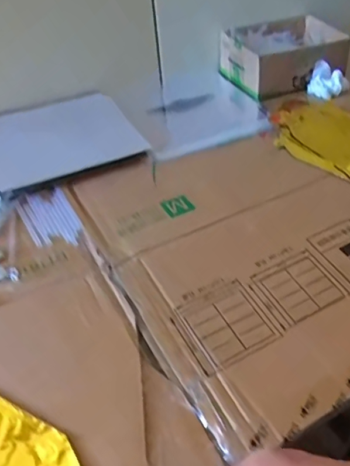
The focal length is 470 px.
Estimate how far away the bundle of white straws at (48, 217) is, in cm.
54.5
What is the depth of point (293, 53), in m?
0.754
